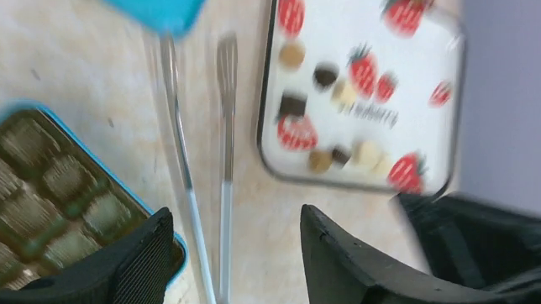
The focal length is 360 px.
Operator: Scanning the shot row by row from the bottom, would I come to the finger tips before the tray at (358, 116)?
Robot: yes
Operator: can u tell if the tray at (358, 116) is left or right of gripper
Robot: right
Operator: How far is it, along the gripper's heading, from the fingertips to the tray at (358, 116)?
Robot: about 277 millimeters
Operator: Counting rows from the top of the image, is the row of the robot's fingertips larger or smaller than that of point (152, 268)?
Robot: smaller
